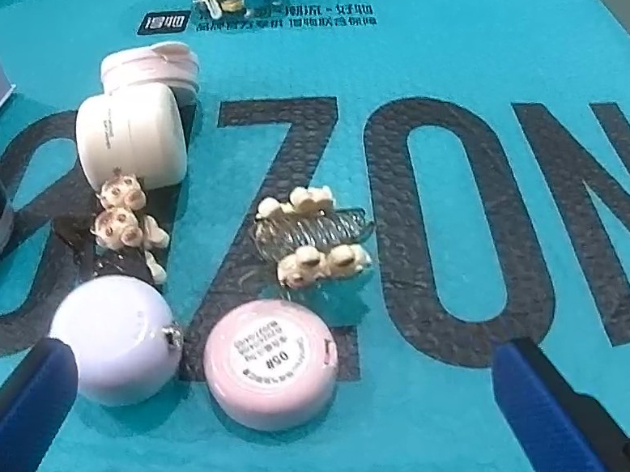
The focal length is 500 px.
If the arm must grab whichever item is horizontally nearer the right edge of the image, which does it take, the pink lid or the teal mailer?
Answer:
the teal mailer
Suppose someone pokes the pink lid so it slides right in the picture; does it go away from the centre or toward the centre of the frame?
Answer:
toward the centre
Should a rope on the teal mailer be pulled rightwards to centre it in the frame?
Answer:
no
If the two objects were slid sideways until they lined up along the camera's line of sight, which would be blocked from view, the pink lid or the teal mailer?
Answer:
the teal mailer
Adding atmospheric haze in post, where far objects fade toward gray, which of the pink lid or the teal mailer would keep more of its original color?
Answer:
the pink lid
